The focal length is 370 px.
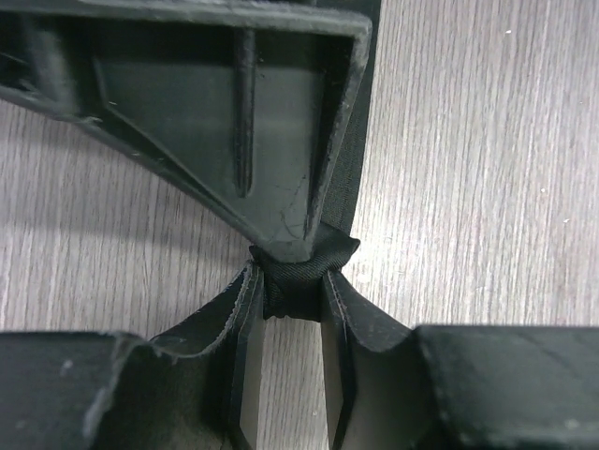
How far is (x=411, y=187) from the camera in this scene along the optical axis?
0.539 feet

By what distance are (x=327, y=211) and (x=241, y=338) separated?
3.16 inches

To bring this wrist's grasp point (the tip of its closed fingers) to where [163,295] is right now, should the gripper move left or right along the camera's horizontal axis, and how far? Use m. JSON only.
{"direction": "left", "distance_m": 0.052}

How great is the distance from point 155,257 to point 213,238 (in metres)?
0.02

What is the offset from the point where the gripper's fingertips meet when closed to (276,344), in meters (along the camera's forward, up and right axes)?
(0.005, -0.031, -0.007)

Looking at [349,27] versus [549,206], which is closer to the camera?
[349,27]

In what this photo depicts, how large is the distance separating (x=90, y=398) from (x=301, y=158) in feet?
0.27

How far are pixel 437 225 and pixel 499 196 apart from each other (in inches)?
1.33

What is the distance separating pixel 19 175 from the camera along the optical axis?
5.62 inches

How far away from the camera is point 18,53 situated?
0.232ft

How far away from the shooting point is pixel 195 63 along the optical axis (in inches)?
3.25

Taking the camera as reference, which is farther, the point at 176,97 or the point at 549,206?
the point at 549,206

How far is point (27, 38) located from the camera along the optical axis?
6.9cm

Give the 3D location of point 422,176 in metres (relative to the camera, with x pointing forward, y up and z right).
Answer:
(0.165, 0.023, 0.055)

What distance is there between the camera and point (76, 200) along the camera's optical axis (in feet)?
0.48

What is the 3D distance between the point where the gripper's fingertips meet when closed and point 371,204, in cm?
4.6

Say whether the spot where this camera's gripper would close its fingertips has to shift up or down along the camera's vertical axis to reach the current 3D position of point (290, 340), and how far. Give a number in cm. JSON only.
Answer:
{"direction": "down", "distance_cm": 3.0}

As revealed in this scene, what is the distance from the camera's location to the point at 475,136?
0.17m

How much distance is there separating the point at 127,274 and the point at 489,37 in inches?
7.58

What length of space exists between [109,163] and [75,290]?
5.2cm

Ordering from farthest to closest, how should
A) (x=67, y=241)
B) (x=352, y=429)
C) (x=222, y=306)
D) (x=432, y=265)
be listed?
(x=432, y=265) > (x=67, y=241) > (x=222, y=306) > (x=352, y=429)

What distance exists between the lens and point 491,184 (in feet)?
0.56

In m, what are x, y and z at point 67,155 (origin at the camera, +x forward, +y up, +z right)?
(0.145, 0.029, -0.093)

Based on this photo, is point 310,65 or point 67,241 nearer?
point 310,65

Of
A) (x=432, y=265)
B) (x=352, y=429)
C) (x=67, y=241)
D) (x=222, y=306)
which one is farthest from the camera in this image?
(x=432, y=265)

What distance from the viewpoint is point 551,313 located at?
17.2 cm

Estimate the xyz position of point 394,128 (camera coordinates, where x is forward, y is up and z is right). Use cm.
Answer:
(16.4, 4.4, 4.2)
